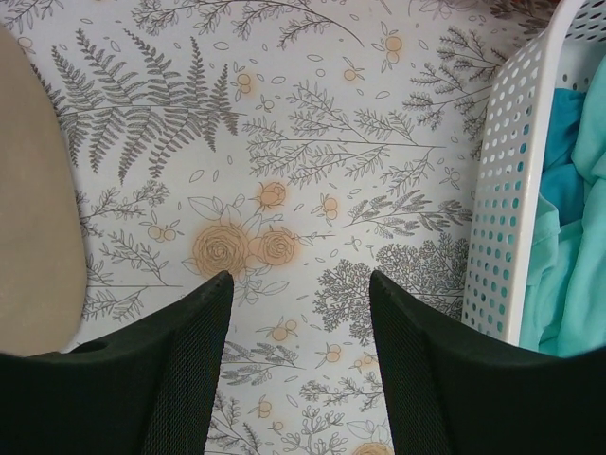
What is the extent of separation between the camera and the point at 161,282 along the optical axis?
0.266 metres

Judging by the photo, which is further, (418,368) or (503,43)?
(503,43)

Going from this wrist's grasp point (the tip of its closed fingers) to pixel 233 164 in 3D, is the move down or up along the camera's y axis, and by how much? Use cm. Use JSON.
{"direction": "up", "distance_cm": 6.7}

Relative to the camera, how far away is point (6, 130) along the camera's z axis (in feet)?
0.724

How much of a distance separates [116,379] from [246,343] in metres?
0.232

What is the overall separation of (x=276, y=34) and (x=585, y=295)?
0.919 ft

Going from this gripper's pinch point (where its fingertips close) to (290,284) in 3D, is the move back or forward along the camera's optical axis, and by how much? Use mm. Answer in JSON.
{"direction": "forward", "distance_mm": 134}

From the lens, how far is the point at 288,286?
11.16 inches

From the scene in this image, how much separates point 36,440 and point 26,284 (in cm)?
22.3

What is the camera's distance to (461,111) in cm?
29.4

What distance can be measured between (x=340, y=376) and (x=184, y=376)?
231 mm

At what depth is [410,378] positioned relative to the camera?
0.299 feet

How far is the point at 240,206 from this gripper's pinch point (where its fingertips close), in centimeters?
13.5

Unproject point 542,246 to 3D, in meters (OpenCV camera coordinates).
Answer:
(0.142, 0.009, 0.220)

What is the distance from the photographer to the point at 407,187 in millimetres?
293

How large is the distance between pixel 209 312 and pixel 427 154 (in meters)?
0.236

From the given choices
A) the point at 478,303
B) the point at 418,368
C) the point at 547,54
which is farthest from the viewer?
the point at 478,303

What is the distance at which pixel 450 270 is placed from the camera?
30.7 centimetres

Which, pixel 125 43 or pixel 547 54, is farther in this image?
pixel 125 43

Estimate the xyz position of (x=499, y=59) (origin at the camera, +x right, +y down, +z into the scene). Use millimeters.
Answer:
(157, -138, 295)

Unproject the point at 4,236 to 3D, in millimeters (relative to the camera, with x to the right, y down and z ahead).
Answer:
(-171, 3, 210)

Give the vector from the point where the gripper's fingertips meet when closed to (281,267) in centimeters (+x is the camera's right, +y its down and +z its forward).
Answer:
(-1.5, 0.8, 13.2)

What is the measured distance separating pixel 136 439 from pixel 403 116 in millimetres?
275

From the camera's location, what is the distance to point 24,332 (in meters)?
0.229

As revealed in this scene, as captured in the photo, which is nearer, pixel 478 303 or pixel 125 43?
pixel 125 43

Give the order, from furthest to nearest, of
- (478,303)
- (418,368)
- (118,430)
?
(478,303) → (418,368) → (118,430)

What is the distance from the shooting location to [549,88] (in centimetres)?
20.8
